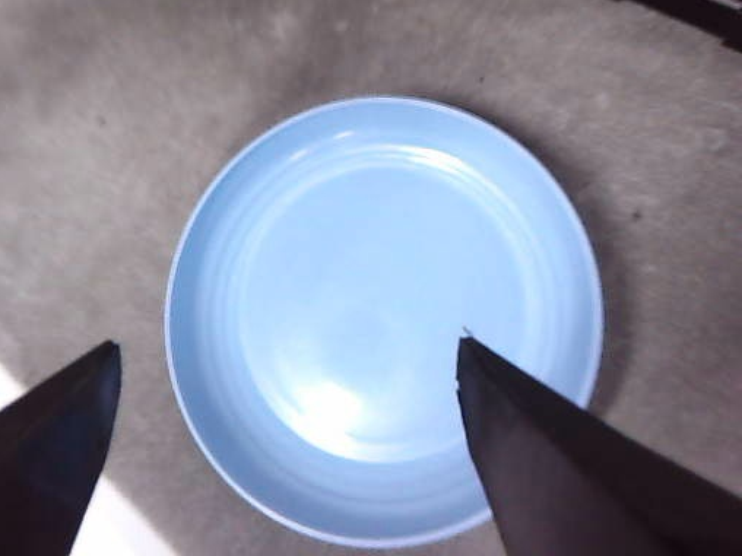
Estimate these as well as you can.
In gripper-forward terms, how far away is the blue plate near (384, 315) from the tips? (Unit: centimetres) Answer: 16.4 cm
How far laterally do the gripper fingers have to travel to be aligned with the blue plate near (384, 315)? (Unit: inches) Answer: 1.8 in to the right
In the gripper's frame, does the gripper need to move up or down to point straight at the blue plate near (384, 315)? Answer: down
